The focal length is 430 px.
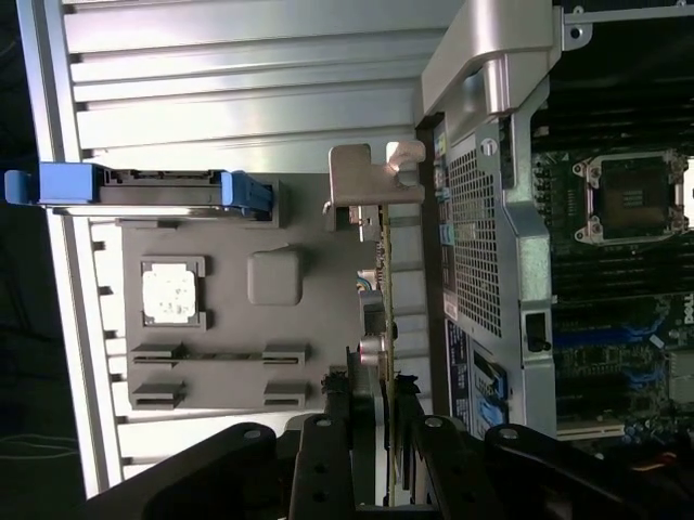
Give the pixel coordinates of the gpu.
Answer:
[386,315]

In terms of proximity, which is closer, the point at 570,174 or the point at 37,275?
the point at 570,174

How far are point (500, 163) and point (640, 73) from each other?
206 millimetres

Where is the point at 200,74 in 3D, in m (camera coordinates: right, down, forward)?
(-0.125, -0.164, 0.363)

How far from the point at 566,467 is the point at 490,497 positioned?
25mm

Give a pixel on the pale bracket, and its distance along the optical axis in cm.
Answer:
[367,180], 13.1 cm

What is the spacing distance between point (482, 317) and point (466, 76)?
144 millimetres

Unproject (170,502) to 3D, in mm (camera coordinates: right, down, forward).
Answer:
(-33, 45, 79)

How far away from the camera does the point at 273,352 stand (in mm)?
353

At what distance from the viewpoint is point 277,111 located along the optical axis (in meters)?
0.37

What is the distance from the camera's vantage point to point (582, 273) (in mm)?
362

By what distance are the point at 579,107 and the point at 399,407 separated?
331 mm

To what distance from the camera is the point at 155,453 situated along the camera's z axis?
0.39 m

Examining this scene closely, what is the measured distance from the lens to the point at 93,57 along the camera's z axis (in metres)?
0.36

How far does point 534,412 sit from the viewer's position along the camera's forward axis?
0.711 feet

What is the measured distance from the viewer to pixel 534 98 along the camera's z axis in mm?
218

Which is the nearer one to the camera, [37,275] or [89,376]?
[89,376]

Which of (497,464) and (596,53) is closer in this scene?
(497,464)

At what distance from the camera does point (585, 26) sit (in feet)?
0.67
